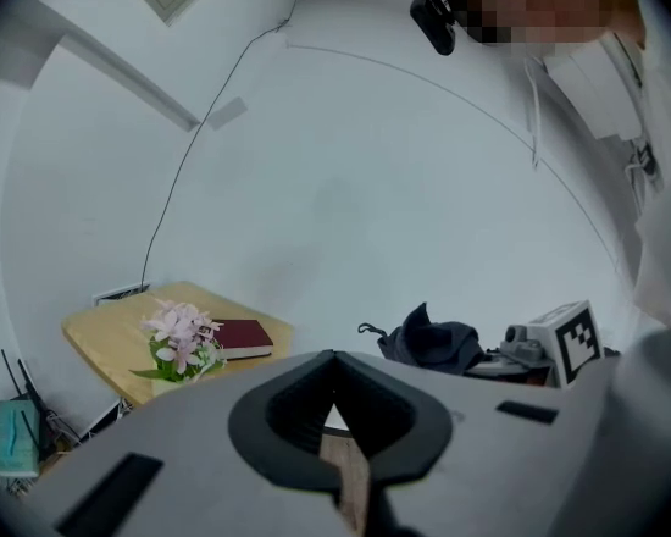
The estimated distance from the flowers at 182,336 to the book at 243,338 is 28.3 centimetres.
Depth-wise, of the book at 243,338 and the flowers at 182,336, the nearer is the flowers.
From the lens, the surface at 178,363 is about 24.1 centimetres away.
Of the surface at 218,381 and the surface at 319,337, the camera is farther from the surface at 319,337.
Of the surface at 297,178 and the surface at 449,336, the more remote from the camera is the surface at 297,178.
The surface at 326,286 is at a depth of 82.0 centimetres.
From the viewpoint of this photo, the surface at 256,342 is 54.0 centimetres away.
